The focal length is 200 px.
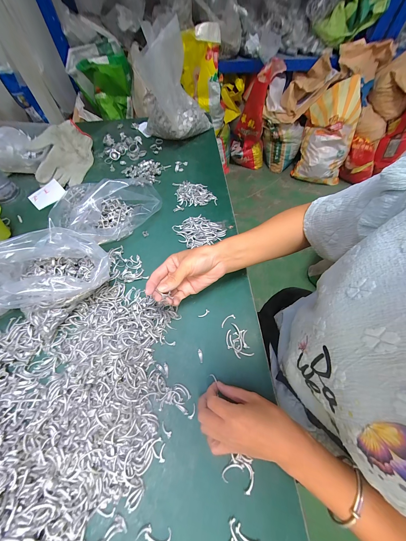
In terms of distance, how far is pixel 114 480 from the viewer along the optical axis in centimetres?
25.8

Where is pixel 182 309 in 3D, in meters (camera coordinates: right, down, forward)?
(-0.037, 0.070, 0.367)

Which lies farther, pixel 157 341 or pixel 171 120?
pixel 171 120

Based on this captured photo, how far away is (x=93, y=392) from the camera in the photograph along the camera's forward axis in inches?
11.89

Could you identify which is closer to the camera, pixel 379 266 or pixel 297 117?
pixel 379 266

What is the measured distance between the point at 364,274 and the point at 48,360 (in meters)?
0.45

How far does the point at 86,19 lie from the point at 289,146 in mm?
1440

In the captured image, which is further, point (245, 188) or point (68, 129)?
point (245, 188)

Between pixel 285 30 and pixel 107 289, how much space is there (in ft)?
6.35

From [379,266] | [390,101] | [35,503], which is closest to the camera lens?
[379,266]

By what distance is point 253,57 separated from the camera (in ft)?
4.36

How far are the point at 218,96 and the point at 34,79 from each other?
1.11 m

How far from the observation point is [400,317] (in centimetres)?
16.5

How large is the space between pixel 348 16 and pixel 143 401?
2228mm

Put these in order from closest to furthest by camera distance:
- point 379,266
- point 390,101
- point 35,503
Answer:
point 379,266
point 35,503
point 390,101

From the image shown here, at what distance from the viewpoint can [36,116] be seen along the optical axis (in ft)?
1.78

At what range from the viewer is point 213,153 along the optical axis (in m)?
0.58

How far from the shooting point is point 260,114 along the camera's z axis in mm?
1357

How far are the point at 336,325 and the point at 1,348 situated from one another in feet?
1.57

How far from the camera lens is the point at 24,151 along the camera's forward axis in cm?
51.3

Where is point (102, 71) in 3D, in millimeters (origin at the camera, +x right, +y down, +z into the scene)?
(-533, -1053, 1080)

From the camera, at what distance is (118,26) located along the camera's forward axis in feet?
3.70

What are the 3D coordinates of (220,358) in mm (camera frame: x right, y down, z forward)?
(28, 142, 331)
